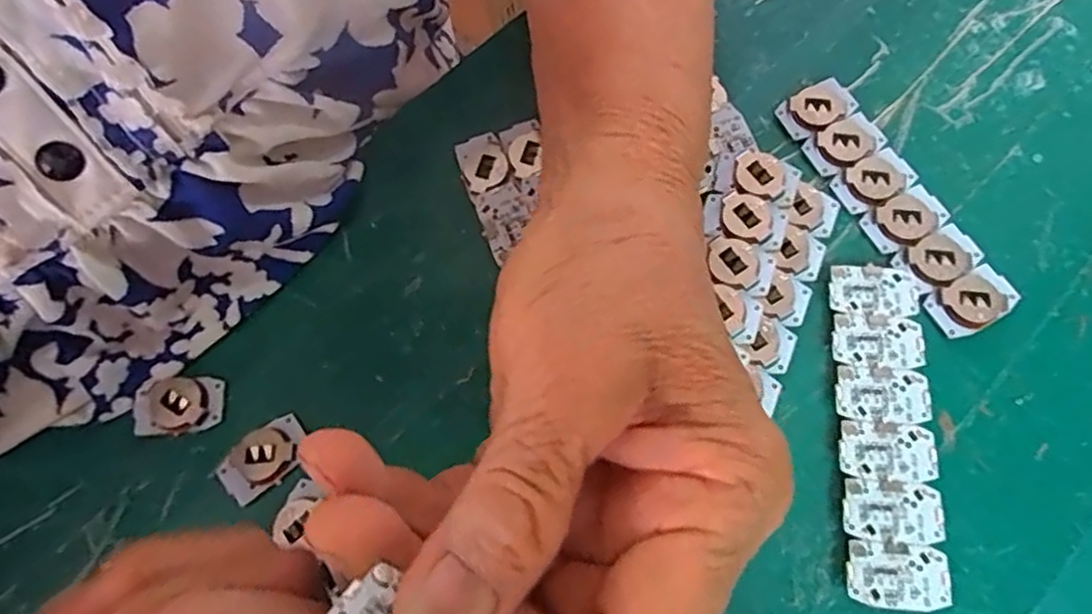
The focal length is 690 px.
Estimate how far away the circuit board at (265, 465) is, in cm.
23.1
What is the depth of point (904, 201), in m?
0.25
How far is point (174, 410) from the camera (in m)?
0.23
